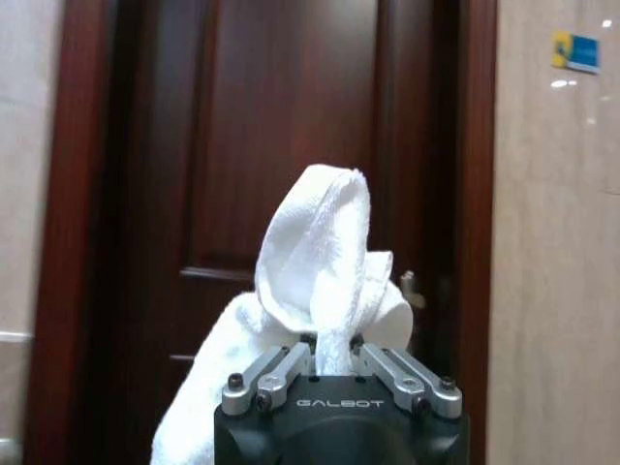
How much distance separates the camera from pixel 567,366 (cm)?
70.3 cm
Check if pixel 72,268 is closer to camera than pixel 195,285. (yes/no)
yes
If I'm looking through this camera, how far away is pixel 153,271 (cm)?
67.7 cm
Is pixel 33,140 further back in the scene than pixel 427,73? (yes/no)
no
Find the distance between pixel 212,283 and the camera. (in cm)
69.5 cm
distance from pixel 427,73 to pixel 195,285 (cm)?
66.7 cm
